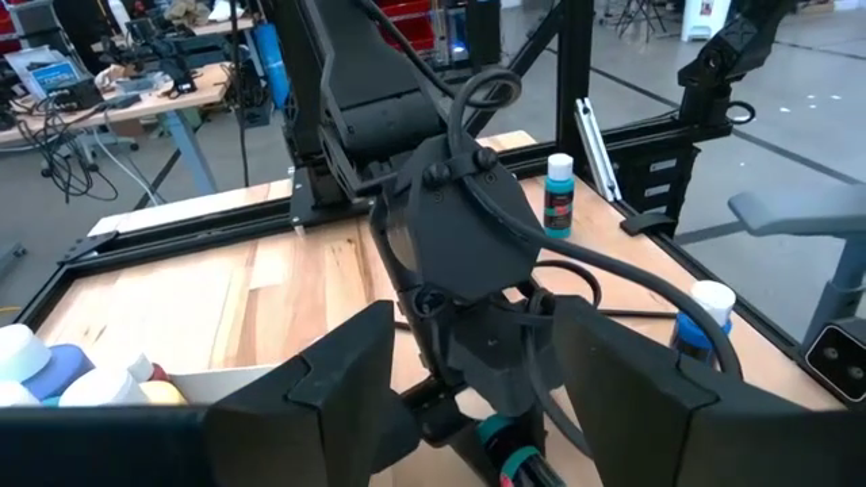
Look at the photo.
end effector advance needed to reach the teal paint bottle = 39.0 cm
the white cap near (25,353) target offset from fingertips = left by 23.5 cm, then down by 8.0 cm, then forward by 10.5 cm
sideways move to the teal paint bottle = right by 12.5 cm
